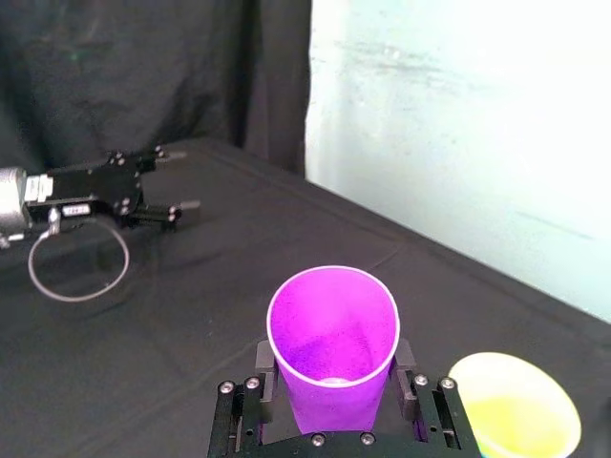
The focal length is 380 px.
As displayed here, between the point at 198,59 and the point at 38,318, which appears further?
the point at 198,59

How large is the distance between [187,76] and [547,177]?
2.247 ft

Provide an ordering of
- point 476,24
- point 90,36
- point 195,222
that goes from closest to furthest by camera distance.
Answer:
point 195,222, point 476,24, point 90,36

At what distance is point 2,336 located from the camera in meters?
0.359

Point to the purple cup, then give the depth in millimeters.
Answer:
[333, 336], 199 millimeters

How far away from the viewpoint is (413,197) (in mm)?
824

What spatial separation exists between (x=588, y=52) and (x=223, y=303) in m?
0.580

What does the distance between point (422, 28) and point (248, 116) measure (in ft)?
1.332

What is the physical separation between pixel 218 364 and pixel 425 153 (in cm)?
60.2

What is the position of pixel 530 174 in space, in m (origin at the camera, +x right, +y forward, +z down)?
(0.366, 0.618, -0.101)

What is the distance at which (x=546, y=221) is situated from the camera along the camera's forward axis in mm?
625

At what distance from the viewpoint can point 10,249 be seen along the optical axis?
0.480 m

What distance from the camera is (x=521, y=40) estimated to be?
1.849ft

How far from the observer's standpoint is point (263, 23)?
2.485 ft

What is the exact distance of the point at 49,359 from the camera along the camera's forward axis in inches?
13.27

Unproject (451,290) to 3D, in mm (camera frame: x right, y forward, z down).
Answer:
(157, 414, 61)

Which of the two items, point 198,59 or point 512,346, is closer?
point 512,346

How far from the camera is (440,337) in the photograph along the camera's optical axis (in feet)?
1.178
